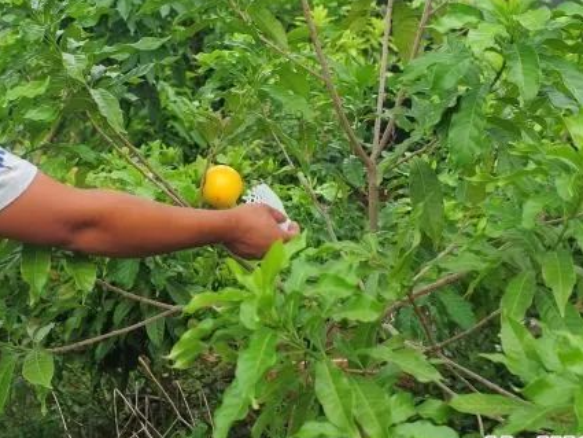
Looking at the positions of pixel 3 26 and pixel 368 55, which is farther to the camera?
pixel 368 55

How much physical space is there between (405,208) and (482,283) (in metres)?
0.54

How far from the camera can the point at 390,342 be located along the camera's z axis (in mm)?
1706

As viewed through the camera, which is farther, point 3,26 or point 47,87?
point 3,26

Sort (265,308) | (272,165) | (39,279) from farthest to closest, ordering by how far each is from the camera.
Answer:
(272,165) > (39,279) > (265,308)

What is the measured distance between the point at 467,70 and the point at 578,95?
190 mm

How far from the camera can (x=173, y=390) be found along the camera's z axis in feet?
9.69

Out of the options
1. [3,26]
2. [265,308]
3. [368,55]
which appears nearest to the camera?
[265,308]

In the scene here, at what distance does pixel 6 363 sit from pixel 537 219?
118 centimetres

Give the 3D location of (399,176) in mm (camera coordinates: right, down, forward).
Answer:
(307, -122, 2784)

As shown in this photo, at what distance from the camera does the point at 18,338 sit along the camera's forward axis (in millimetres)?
2325

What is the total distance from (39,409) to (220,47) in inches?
55.7

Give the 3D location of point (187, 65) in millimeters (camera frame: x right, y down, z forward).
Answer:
(-569, -841, 5210)

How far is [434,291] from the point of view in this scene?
1.99 meters

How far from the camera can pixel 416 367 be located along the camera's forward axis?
1567 mm

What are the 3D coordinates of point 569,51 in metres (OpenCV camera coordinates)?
(0.52, -0.31, 1.84)

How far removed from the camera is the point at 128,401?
9.00ft

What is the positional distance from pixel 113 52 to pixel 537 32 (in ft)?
3.26

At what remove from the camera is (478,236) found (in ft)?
6.04

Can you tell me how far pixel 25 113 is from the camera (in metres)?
2.14

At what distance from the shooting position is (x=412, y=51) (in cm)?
241

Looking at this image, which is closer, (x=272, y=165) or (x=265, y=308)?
(x=265, y=308)

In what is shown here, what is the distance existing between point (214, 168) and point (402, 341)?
829mm
